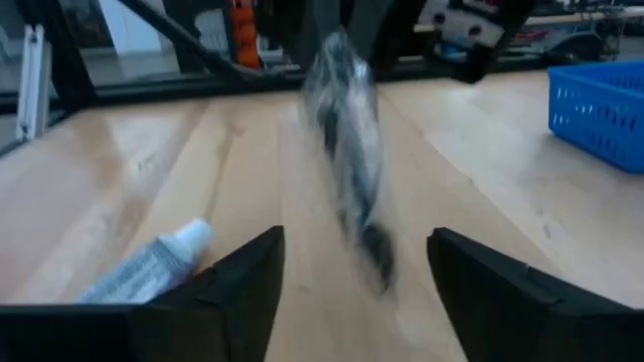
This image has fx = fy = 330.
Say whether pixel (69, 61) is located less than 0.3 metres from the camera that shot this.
No
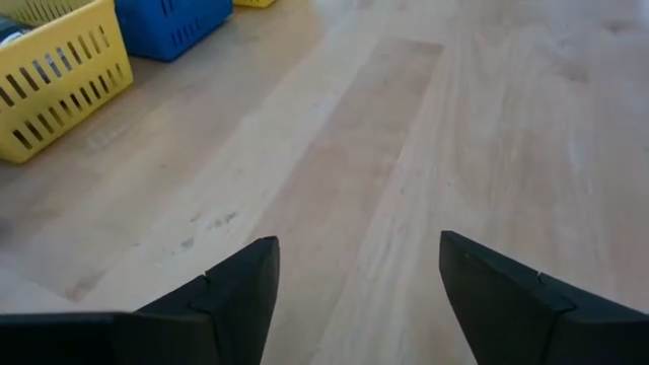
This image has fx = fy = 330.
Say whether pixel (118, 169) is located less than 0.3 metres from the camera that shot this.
Yes
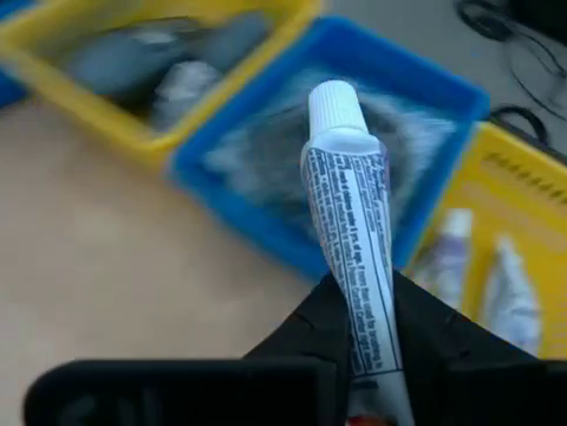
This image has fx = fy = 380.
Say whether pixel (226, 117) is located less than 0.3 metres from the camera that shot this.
Yes
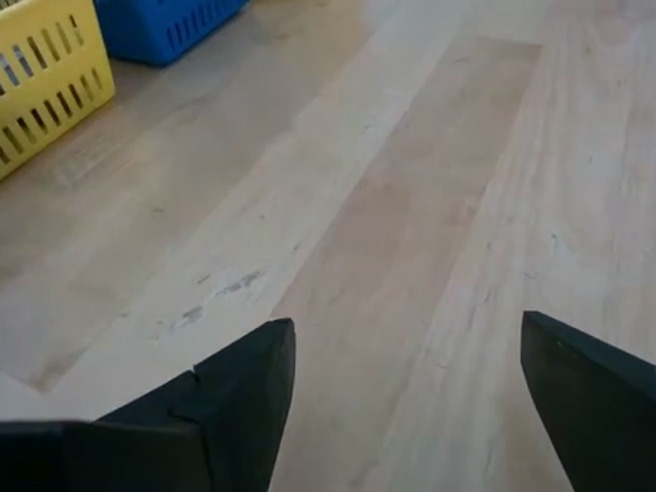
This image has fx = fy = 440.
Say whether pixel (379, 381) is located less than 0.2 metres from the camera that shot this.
Yes
